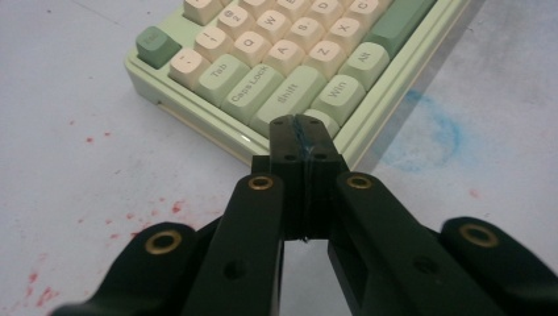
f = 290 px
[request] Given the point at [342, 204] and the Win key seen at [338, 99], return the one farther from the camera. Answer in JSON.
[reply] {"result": "Win key seen at [338, 99]"}
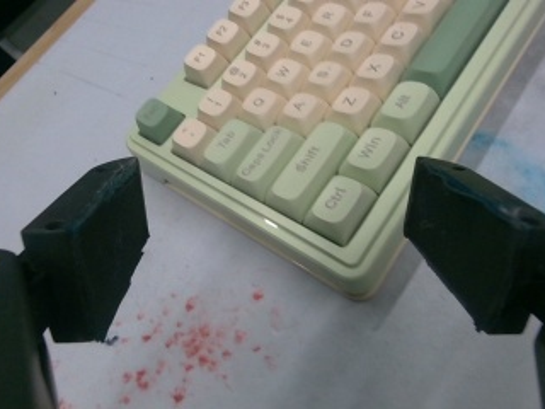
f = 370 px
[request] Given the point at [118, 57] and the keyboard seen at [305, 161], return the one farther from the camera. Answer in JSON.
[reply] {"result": "point at [118, 57]"}
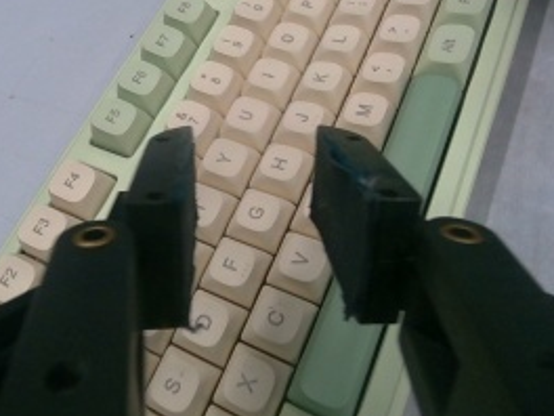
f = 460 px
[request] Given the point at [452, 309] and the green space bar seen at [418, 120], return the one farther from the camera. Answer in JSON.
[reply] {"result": "green space bar seen at [418, 120]"}
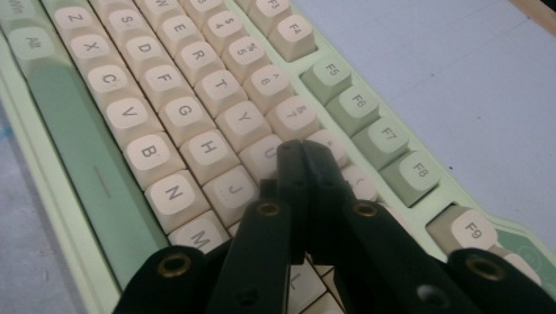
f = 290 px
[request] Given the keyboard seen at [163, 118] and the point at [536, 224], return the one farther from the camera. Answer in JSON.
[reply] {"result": "point at [536, 224]"}
